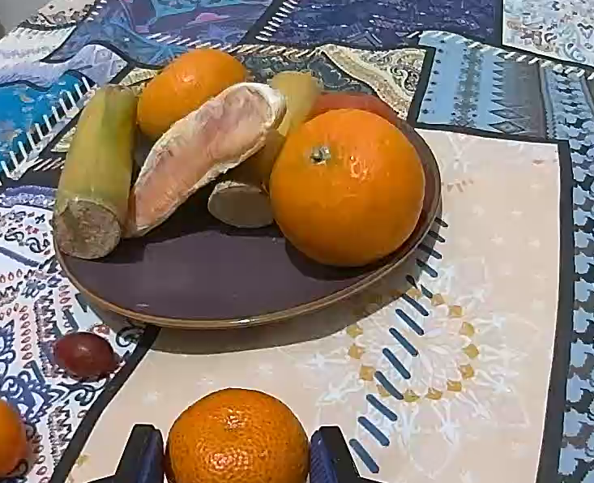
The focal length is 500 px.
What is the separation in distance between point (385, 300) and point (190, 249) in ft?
0.31

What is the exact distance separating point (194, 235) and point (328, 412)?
0.11 m

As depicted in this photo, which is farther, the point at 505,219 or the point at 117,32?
the point at 117,32

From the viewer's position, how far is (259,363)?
0.611ft

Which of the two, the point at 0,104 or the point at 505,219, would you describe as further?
the point at 0,104

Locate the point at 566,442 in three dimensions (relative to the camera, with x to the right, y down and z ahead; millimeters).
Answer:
(101, 67, 154)

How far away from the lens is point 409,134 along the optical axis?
252 millimetres

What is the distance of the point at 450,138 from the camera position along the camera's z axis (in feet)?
0.93

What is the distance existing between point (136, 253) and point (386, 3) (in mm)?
326

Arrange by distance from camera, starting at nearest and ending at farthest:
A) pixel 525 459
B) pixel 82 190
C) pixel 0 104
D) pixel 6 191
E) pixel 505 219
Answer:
pixel 525 459
pixel 82 190
pixel 505 219
pixel 6 191
pixel 0 104

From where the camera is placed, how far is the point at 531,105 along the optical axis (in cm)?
29.9

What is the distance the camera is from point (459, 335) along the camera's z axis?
0.19 meters

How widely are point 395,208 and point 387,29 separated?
0.899 feet

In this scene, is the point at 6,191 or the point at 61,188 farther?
the point at 6,191

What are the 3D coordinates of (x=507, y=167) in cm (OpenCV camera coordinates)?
(11.5, -4.3, 25.5)

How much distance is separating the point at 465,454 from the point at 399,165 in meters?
0.10

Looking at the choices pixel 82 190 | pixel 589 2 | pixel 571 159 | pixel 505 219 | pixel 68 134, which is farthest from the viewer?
pixel 589 2

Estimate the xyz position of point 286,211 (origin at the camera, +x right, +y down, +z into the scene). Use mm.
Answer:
(-4, -11, 194)

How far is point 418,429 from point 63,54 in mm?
447

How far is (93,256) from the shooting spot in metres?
0.22

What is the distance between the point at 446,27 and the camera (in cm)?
38.0

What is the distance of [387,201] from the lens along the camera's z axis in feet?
0.58

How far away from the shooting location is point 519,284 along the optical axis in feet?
0.67
